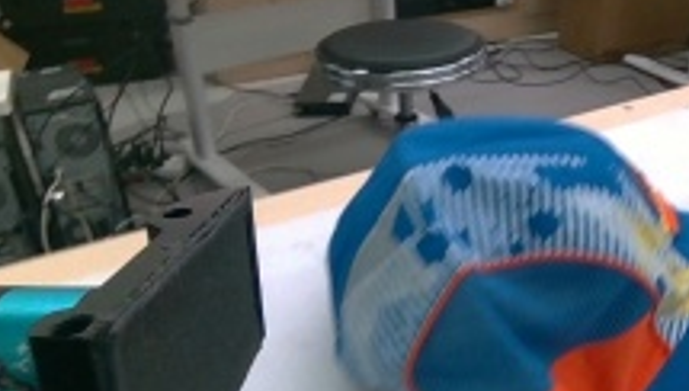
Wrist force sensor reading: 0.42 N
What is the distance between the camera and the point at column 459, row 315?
About 21.9 centimeters
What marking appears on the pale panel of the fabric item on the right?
Stripes and blue spots
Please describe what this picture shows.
A blue, white and orange fabric item rests on a white-topped table beside a black gripper part, with a round stool, computer equipment and cables in the background.
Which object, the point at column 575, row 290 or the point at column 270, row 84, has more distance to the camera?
The point at column 270, row 84
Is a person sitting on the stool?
No, it is empty.
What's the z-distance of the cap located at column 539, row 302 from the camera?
About 23.4 centimeters
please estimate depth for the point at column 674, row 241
About 28.2 centimeters
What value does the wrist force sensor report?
The wrist force sensor reports 0.42 N.
